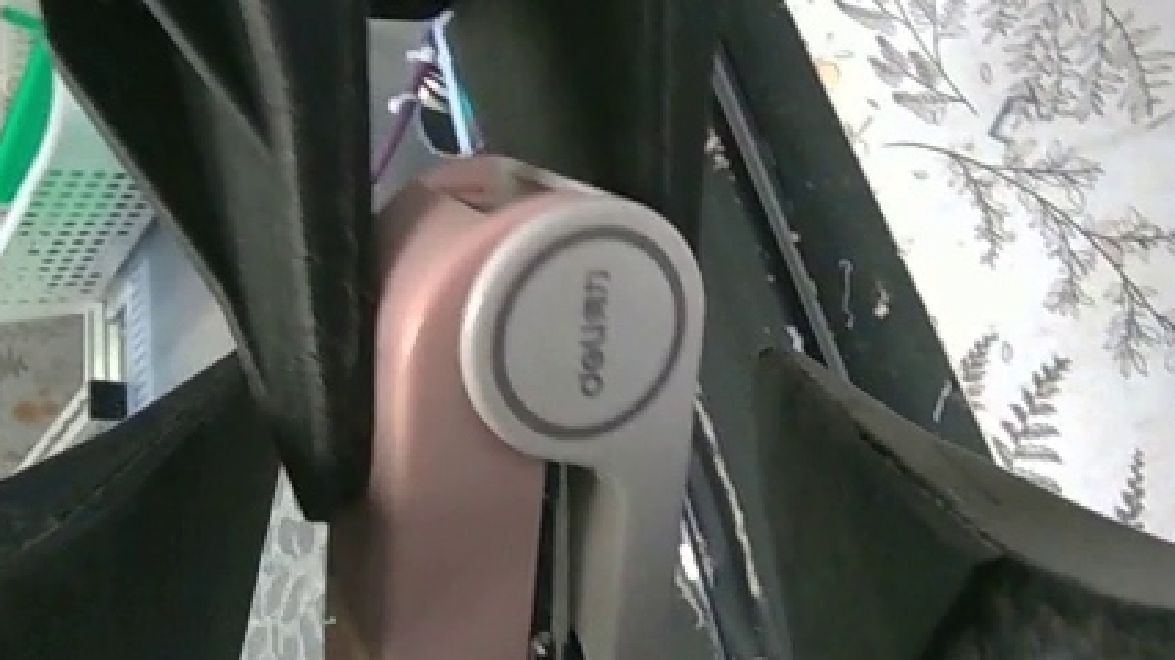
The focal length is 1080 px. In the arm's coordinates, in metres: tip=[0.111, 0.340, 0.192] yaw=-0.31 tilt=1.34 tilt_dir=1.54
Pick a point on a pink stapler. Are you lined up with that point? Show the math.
Pink stapler: at (502, 565)
Where the gripper would land, going straight down: (1100, 471)
Error right in the image ≈ 0.028 m, ignoring height (the point only appears left of the landing spot because of the viewpoint)
Error up in the image ≈ -0.028 m
Image right, in the arm's axes = (cos(yaw), sin(yaw)) = (cos(-0.31), sin(-0.31)) = (0.952, -0.305)
Image up, in the arm's axes = (-sin(yaw), cos(yaw)) = (0.305, 0.952)
Move = error right * image right + error up * image up = 0.028 * (0.952, -0.305) + (-0.028) * (0.305, 0.952) = (0.018, -0.035) m
New position = tip + move = (0.111, 0.340) + (0.018, -0.035) = (0.129, 0.305) m
Length of the move = sqrt(0.018^2 + (-0.035)^2) = 0.039 m
Lined up (within 0.02 m)? 0.039 >= 0.02, so no
